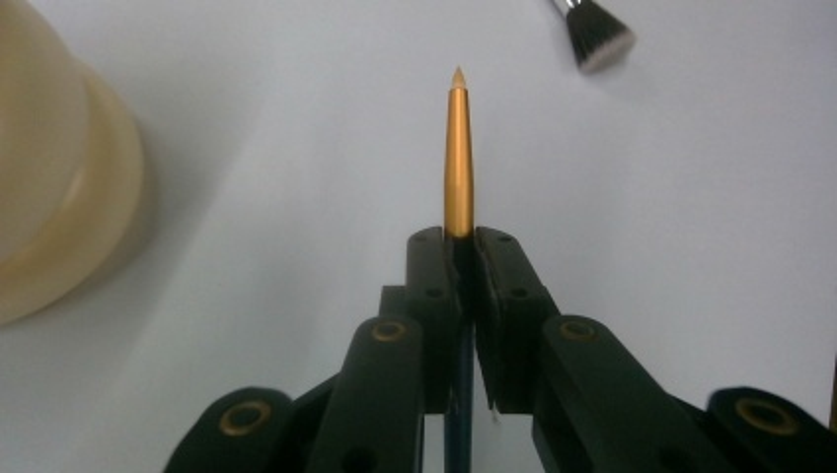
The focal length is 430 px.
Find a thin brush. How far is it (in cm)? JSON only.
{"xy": [603, 38], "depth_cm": 19.1}
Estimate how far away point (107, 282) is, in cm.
15.0
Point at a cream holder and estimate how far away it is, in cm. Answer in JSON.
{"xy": [72, 150], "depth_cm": 12.1}
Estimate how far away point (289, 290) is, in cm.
15.7
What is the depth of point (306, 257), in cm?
16.2
